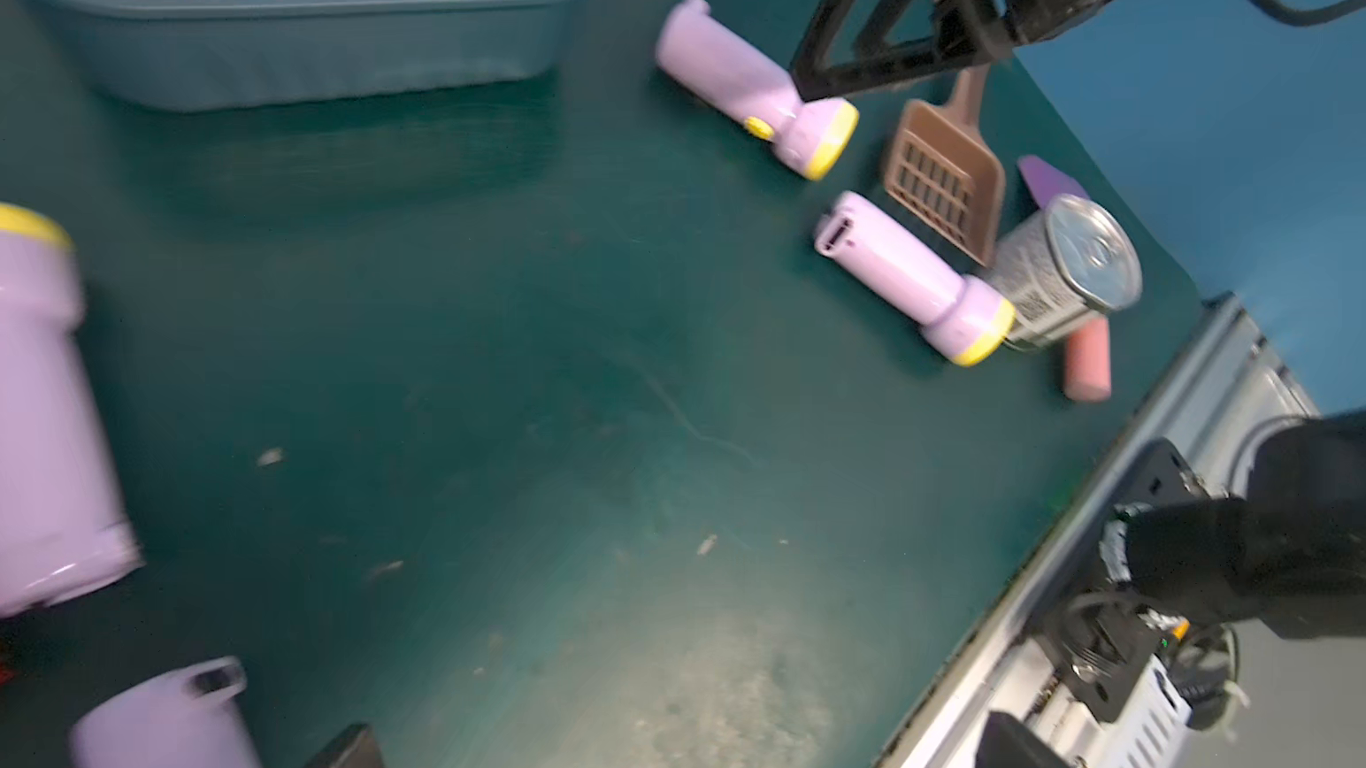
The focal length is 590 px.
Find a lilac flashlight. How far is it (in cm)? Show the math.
Location: (961, 310)
Endpoints: (830, 211), (997, 345)
Span in pixels = sqrt((997 - 830)^2 + (345 - 211)^2) = 214 px
Actual span ≈ 12.1 cm
Distance = focal length * actual span / span in pixels = 590 * 12.1 / 214 = 33.4 cm
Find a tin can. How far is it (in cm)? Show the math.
Location: (1067, 265)
Endpoints: (1030, 216), (1083, 322)
Span in pixels = sqrt((1083 - 1030)^2 + (322 - 216)^2) = 119 px
Actual span ≈ 6.7 cm
Distance = focal length * actual span / span in pixels = 590 * 6.7 / 119 = 33.2 cm
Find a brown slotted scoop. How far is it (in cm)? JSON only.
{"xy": [943, 173], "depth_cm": 40.1}
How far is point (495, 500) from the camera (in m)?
0.251
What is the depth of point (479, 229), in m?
0.284
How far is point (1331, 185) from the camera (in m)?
0.419
